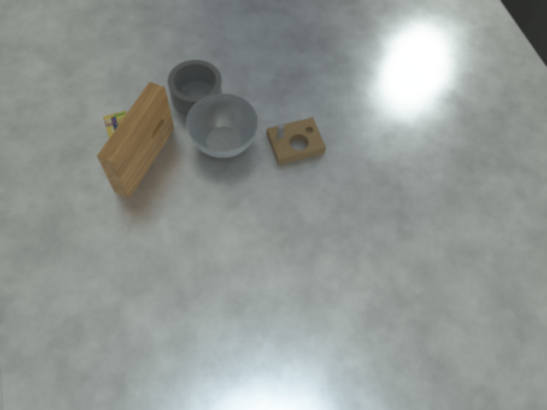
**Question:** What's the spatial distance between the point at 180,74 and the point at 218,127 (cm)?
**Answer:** 12.3

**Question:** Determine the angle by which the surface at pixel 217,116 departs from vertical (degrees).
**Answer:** 37

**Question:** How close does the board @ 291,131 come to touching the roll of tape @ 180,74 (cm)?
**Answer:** 10.5

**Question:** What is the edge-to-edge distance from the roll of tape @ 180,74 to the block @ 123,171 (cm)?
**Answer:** 3.3

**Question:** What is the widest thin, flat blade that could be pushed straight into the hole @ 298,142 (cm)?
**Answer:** 3.4

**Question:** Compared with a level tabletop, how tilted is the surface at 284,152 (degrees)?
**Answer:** 1

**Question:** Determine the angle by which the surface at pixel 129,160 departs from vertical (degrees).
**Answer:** 0

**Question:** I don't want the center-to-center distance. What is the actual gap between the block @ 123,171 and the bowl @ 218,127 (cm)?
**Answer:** 3.3

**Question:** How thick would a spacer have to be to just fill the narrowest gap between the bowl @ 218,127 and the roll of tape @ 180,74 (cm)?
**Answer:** 0.6

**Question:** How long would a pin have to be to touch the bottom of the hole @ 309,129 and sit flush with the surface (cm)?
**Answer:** 0.7

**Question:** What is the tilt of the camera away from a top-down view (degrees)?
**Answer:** 27

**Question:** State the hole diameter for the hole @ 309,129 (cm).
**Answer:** 1.4

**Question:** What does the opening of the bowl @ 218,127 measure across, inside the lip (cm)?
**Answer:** 11.7

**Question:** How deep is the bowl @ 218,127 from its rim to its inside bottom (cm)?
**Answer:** 5.6

